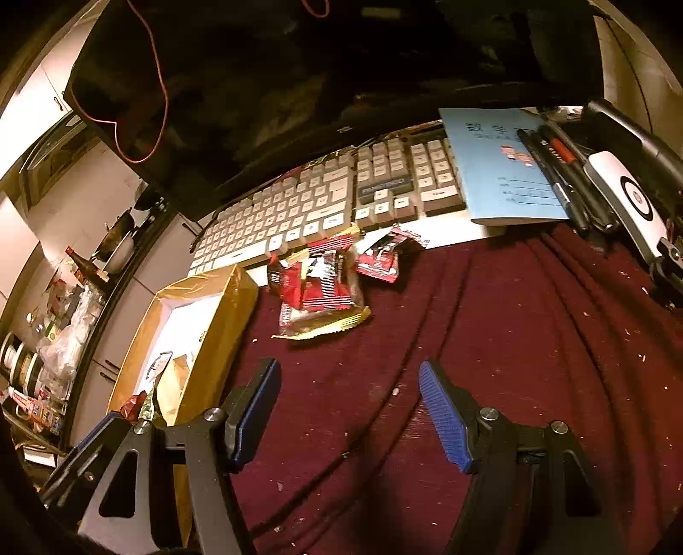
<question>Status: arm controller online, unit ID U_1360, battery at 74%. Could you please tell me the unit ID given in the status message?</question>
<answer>U_1360</answer>
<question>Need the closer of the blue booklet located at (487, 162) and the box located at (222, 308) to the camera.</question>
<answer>blue booklet</answer>
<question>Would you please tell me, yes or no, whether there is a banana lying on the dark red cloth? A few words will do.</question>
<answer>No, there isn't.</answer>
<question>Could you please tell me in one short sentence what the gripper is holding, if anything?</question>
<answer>The gripper isn't holding anything.</answer>
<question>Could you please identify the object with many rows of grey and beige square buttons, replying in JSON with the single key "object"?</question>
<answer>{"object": "keyboard"}</answer>
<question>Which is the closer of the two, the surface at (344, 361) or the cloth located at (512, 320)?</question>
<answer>cloth located at (512, 320)</answer>
